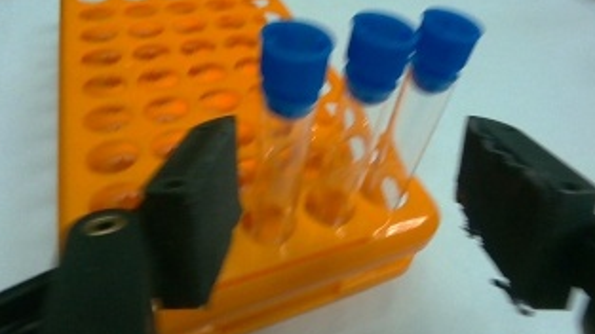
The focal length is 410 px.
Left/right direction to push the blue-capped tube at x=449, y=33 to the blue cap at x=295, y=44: left.
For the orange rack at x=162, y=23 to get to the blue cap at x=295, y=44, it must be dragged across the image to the right.
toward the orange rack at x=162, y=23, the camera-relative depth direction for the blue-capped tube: farther
